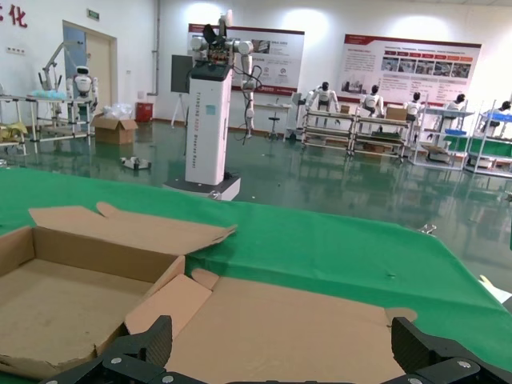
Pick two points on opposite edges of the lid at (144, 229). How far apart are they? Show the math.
Real size ~ 32.2 cm
Edges: (31, 209), (214, 243)
Apparent size = sqrt((214 - 31)**2 + (243 - 209)**2) = 186 px
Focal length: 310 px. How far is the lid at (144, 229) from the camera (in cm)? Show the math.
Depth = focal length * real size / apparent size = 310 * 32.2 / 186 = 53.7 cm
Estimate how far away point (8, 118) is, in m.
4.482
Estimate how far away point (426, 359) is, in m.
0.119
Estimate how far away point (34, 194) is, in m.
0.723
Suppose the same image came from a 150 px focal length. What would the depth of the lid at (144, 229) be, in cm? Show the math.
Depth = focal length * real size / apparent size = 150 * 32.2 / 186 = 26.0 cm
